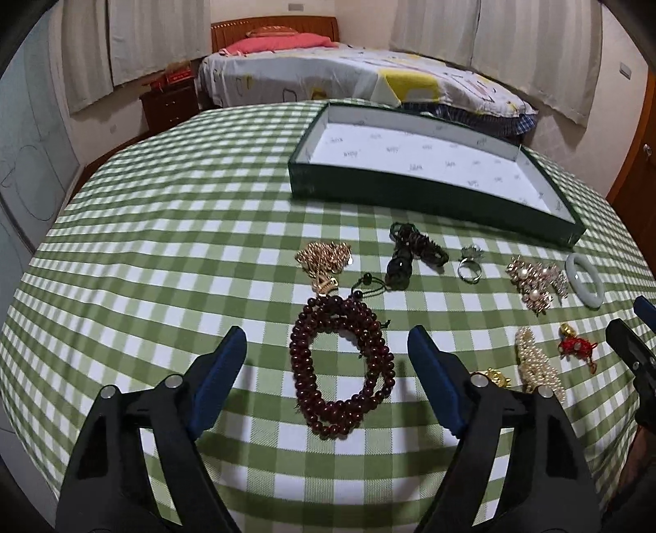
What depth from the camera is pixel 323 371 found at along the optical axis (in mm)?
125

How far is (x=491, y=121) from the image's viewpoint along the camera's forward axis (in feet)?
2.558

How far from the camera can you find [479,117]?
709 mm

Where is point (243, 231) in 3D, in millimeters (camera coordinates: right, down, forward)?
(-66, -26, 189)

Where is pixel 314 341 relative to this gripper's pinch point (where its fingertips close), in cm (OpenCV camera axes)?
(-0.7, 0.8, 0.5)

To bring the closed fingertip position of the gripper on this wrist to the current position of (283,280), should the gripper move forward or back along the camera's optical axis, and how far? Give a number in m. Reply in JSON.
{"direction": "forward", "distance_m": 0.031}

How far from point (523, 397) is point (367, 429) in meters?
0.075

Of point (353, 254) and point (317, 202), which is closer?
point (353, 254)

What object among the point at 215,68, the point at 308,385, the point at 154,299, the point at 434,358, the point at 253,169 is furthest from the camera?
the point at 215,68

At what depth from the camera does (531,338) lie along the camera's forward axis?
0.122 m

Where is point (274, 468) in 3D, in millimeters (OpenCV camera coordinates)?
(-26, 99, 91)

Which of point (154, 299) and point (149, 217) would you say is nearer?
point (154, 299)

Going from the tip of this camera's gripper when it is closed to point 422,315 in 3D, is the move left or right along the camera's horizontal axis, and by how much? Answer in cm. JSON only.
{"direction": "right", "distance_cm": 5.9}

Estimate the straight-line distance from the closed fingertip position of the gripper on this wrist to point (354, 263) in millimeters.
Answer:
58

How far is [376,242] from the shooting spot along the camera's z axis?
0.185m

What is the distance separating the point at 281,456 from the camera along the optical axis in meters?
0.095

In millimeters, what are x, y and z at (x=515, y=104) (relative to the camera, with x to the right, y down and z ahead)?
(1009, -860, 857)

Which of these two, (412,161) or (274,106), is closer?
(412,161)

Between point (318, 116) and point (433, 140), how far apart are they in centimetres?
17.0

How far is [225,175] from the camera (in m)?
0.245

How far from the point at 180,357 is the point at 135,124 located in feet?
8.133

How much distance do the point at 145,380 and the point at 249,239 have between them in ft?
0.413

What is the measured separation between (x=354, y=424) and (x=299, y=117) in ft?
1.338

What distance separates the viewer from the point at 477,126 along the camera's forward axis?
752mm

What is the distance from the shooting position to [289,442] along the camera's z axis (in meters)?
0.100

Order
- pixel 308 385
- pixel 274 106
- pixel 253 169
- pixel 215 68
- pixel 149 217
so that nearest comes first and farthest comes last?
pixel 308 385 → pixel 149 217 → pixel 253 169 → pixel 274 106 → pixel 215 68

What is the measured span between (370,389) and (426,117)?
0.363m
